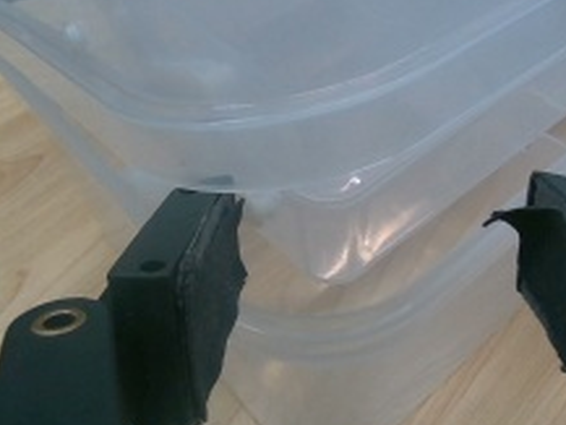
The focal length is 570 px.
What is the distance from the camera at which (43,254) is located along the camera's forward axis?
271mm

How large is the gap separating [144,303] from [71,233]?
0.216 metres

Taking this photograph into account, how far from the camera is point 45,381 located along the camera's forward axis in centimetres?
6.3

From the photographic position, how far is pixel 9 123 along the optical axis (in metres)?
0.337

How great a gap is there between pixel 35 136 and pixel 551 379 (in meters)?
0.289

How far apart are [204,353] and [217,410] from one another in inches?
5.47

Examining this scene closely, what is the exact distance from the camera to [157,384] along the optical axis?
8.1 cm

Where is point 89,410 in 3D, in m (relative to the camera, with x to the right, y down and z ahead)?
(-0.019, 0.020, 0.059)

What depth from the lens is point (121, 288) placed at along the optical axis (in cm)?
7.8

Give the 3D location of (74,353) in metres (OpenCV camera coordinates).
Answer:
(-0.024, 0.016, 0.067)

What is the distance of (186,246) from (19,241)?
0.730 feet

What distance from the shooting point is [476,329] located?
0.687 feet

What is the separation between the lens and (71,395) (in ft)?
0.200

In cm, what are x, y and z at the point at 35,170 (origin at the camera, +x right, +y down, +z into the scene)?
(-12.9, -2.2, 31.0)

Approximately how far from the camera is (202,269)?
84 mm

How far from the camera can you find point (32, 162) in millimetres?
314
